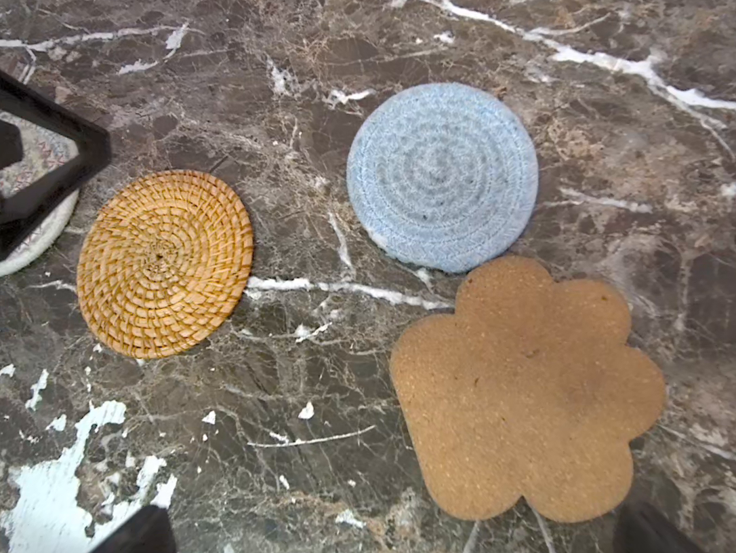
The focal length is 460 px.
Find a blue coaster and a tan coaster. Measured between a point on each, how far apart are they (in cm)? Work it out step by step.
Blue coaster: at (442, 170), depth ≈ 25.5 cm
Tan coaster: at (528, 393), depth ≈ 21.8 cm
Difference across the image ≈ 11.3 cm
Depth difference = 25.5 − 21.8 = 3.7 cm
Straight-line distance = √(difference across the image² + depth difference²) = √(11.3² + 3.7²) = 11.9 cm
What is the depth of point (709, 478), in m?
0.20
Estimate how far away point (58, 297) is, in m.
0.27
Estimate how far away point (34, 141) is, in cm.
29.5
